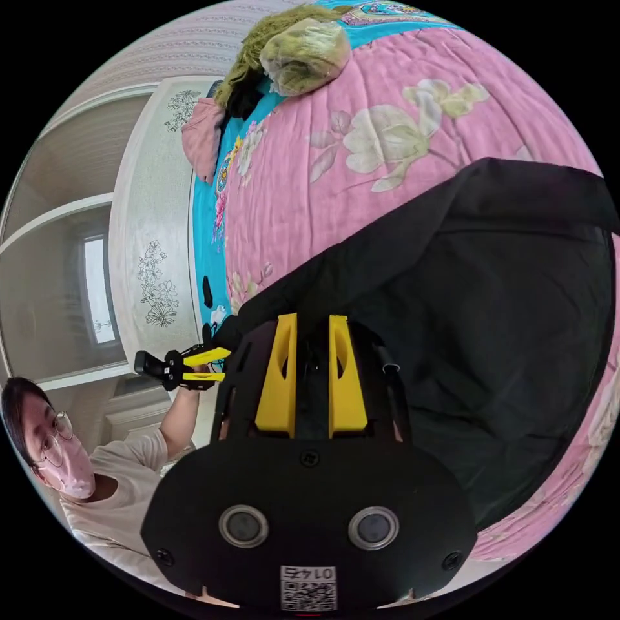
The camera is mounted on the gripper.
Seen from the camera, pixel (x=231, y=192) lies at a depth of 17in.
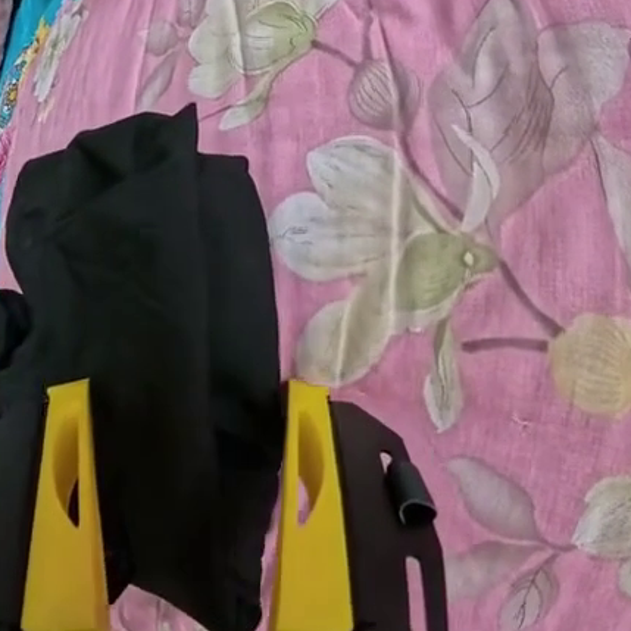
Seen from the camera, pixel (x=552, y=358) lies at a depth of 6in.
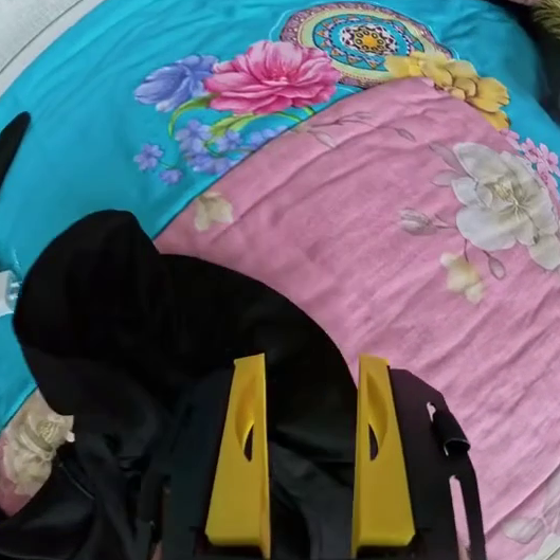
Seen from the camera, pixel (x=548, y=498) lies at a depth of 6in.
